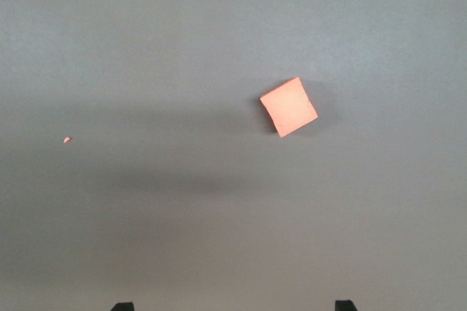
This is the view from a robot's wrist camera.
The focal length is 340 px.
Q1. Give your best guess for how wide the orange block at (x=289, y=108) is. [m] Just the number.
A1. 0.062

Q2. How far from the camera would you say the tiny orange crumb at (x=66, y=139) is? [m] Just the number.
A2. 0.545

